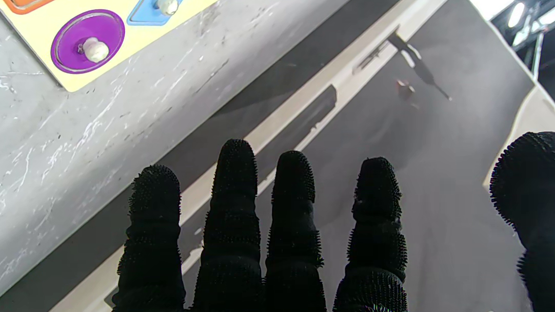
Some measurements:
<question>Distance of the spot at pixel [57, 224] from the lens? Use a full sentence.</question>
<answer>Measured from the camera, the spot at pixel [57, 224] is 36.1 centimetres away.</answer>
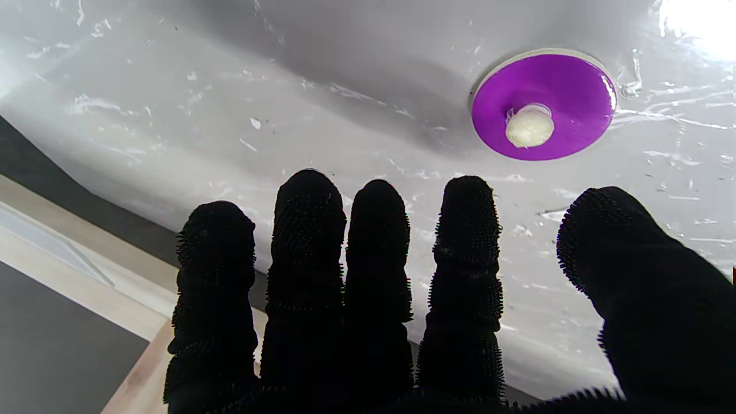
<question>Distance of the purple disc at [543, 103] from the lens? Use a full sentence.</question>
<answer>Measured from the camera, the purple disc at [543, 103] is 10.1 centimetres away.</answer>
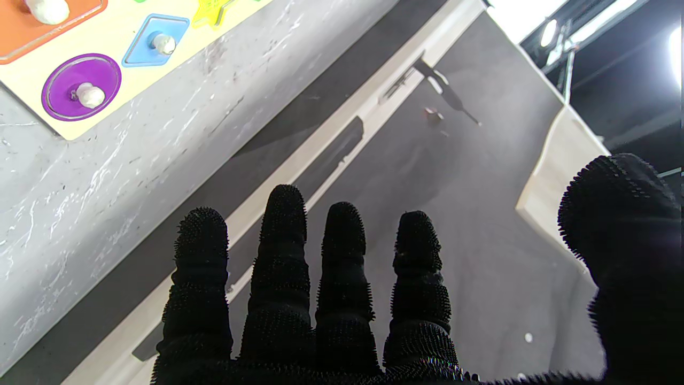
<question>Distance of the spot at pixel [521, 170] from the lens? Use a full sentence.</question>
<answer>Measured from the camera, the spot at pixel [521, 170] is 84.5 centimetres away.</answer>
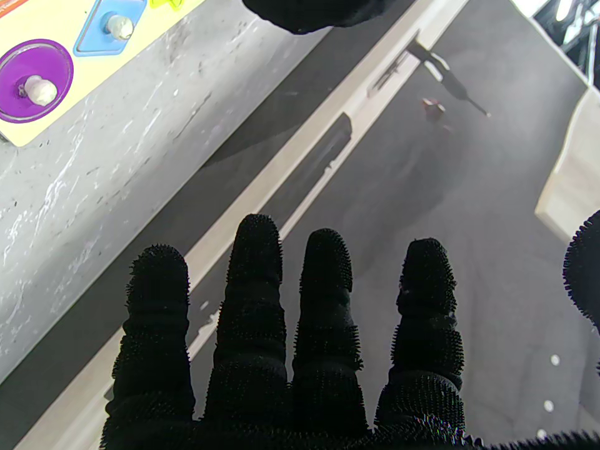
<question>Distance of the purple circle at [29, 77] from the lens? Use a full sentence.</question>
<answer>Measured from the camera, the purple circle at [29, 77] is 18.5 centimetres away.</answer>
